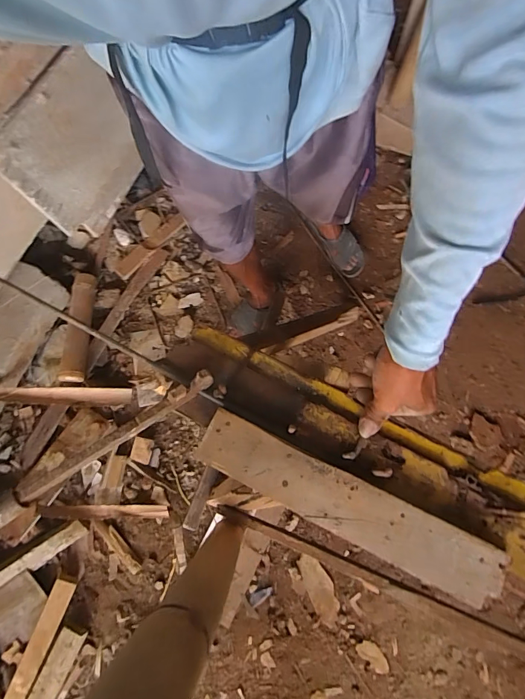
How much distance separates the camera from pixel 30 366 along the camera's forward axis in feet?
4.050

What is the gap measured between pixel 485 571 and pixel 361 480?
0.491 feet

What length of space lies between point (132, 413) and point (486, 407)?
1.076 metres

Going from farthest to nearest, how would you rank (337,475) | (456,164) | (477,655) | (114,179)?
(114,179), (477,655), (337,475), (456,164)

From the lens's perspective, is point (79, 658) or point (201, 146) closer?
point (201, 146)

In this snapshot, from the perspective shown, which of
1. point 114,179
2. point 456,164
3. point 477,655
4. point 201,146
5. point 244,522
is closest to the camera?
point 456,164

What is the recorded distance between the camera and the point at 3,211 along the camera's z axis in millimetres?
1092

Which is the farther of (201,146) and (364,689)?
(364,689)

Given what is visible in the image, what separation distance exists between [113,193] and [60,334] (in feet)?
1.584

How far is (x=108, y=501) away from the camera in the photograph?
115.4 cm

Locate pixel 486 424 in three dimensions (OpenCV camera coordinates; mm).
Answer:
(670, 225, 1196)

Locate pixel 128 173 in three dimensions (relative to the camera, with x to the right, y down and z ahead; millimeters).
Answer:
(-443, -582, 1320)

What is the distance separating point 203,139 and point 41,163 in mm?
832

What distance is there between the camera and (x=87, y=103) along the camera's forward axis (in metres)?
1.173

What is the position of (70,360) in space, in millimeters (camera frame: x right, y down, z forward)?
(-569, 31, 1185)

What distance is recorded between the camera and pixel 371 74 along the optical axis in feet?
1.548

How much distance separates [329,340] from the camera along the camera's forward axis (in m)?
1.300

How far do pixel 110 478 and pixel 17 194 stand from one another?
2.766 ft

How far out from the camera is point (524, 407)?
3.957ft

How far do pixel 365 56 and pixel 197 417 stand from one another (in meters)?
0.447

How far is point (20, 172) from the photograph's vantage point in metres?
1.049

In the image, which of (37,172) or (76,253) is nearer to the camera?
(37,172)

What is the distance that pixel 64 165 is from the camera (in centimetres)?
114.8
